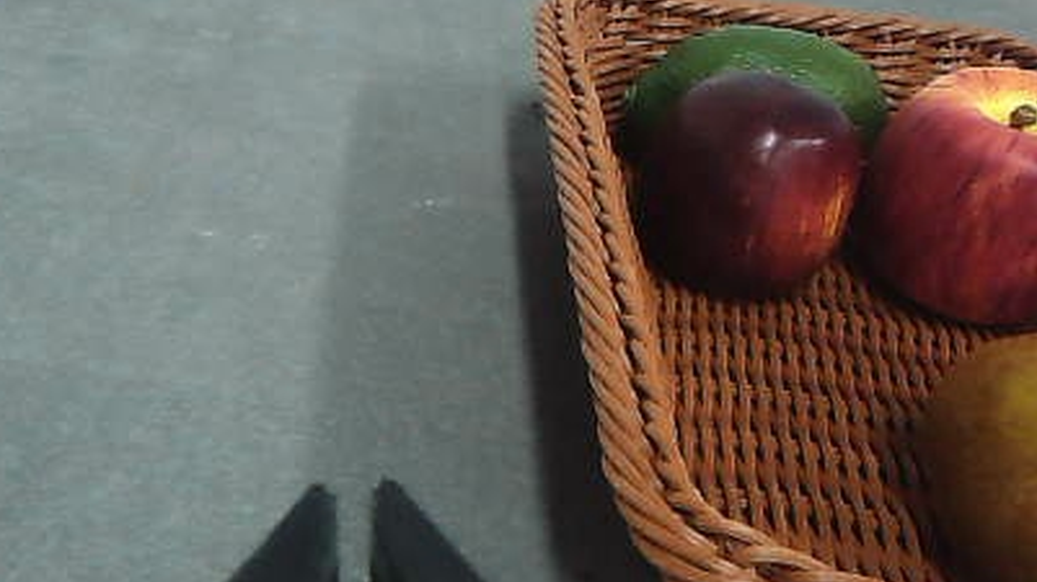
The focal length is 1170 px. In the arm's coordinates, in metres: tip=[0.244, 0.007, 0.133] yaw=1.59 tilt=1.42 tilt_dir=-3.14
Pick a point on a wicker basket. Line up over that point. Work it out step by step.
Wicker basket: pixel (753, 422)
Going straight down, the gripper lands: below the picture
Offset right in the picture ~ 0.113 m
Offset up in the picture ~ 0.152 m
Picture right, in the arm's axes = (cos(yaw), sin(yaw)) = (cos(1.59), sin(1.59)) = (-0.019, 1.000)
Picture up, in the arm's axes = (-sin(yaw), cos(yaw)) = (-1.000, -0.019)
Move = offset right * picture right + offset up * picture up = 0.113 * (-0.019, 1.000) + 0.152 * (-1.000, -0.019) = (-0.154, 0.110) m
New position = tip + move = (0.244, 0.007) + (-0.154, 0.110) = (0.090, 0.117) m
Distance to move = sqrt((-0.154)**2 + 0.110**2) = 0.189 m
Lined up before moving (within 0.02 m)? 0.189 >= 0.02, so no
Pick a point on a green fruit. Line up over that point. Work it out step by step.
Green fruit: pixel (810, 60)
Going straight down, the gripper lands: below the picture
Offset right in the picture ~ 0.152 m
Offset up in the picture ~ 0.272 m
Picture right, in the arm's axes = (cos(yaw), sin(yaw)) = (cos(1.59), sin(1.59)) = (-0.019, 1.000)
Picture up, in the arm's axes = (-sin(yaw), cos(yaw)) = (-1.000, -0.019)
Move = offset right * picture right + offset up * picture up = 0.152 * (-0.019, 1.000) + 0.272 * (-1.000, -0.019) = (-0.275, 0.147) m
New position = tip + move = (0.244, 0.007) + (-0.275, 0.147) = (-0.031, 0.154) m
Distance to move = sqrt((-0.275)**2 + 0.147**2) = 0.312 m
Lined up before moving (within 0.02 m)? 0.312 >= 0.02, so no
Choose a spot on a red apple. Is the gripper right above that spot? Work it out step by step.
Red apple: pixel (999, 182)
Going straight down, the gripper lands: below the picture
Offset right in the picture ~ 0.180 m
Offset up in the picture ~ 0.197 m
Picture right, in the arm's axes = (cos(yaw), sin(yaw)) = (cos(1.59), sin(1.59)) = (-0.019, 1.000)
Picture up, in the arm's axes = (-sin(yaw), cos(yaw)) = (-1.000, -0.019)
Move = offset right * picture right + offset up * picture up = 0.180 * (-0.019, 1.000) + 0.197 * (-1.000, -0.019) = (-0.200, 0.176) m
New position = tip + move = (0.244, 0.007) + (-0.200, 0.176) = (0.044, 0.183) m
Distance to move = sqrt((-0.200)**2 + 0.176**2) = 0.266 m
Lined up (within 0.02 m)? 0.266 >= 0.02, so no
